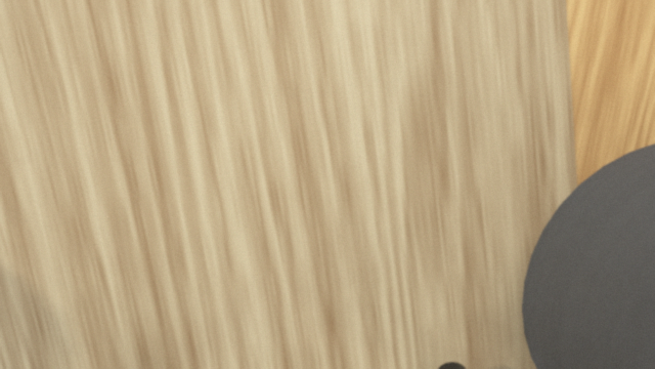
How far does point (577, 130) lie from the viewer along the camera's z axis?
129 mm

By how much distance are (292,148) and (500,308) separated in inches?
2.90

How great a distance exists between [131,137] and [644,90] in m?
0.135

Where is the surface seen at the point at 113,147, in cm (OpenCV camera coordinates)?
(-5.6, -1.0, 12.5)

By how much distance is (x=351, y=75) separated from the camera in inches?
4.89

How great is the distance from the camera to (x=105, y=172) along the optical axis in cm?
12.6

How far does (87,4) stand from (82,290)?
2.93 inches

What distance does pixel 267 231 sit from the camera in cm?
13.0

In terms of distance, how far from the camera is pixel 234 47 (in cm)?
12.2

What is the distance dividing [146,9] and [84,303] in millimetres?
80

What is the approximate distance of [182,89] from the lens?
0.123 metres

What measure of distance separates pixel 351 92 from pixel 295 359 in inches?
2.97

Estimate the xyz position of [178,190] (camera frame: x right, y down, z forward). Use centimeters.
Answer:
(-3.9, 0.1, 12.7)

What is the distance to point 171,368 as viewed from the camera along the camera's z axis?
13.5 centimetres

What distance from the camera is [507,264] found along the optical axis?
134mm

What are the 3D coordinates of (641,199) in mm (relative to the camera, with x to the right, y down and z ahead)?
(70, 3, 107)

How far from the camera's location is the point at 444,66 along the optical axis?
0.125 meters

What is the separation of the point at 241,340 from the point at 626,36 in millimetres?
131
